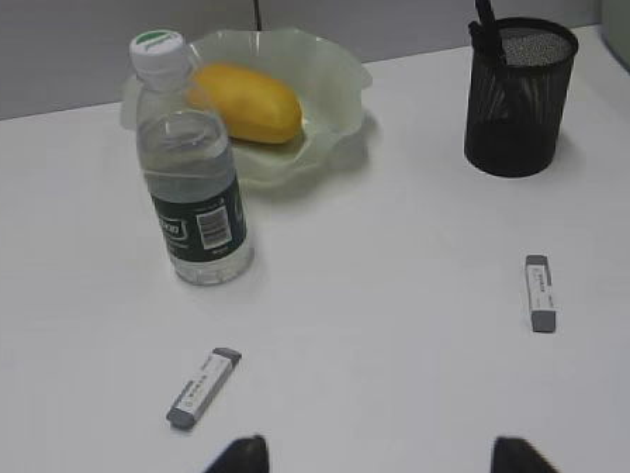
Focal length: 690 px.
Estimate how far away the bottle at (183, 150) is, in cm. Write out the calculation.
Real size: about 17.3 cm
Edges: (158, 29), (212, 283)
Size in pixels = sqrt((212 - 158)^2 + (283 - 29)^2) = 260 px
Depth = focal length * real size / size in pixels = 690 * 17.3 / 260 = 45.9 cm
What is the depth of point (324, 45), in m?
0.65
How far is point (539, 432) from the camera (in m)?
0.41
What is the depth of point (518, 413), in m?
0.42
